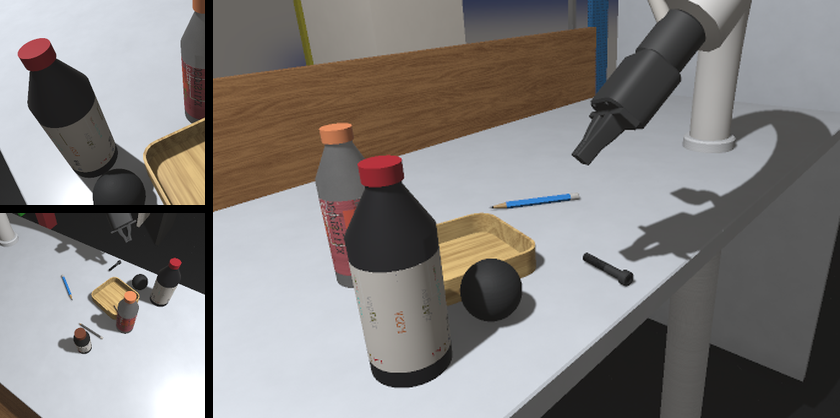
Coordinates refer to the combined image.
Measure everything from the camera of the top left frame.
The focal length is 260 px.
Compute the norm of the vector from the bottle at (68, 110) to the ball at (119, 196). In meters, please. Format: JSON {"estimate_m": 0.095}
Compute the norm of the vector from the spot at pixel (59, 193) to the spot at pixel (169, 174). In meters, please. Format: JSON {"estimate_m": 0.139}
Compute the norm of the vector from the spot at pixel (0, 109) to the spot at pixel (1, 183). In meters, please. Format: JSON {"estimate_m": 0.976}
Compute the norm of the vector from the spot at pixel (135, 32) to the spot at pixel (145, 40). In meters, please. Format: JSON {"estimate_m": 0.039}
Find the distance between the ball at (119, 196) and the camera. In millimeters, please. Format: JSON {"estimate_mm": 245}
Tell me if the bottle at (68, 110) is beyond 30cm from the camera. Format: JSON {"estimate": false}
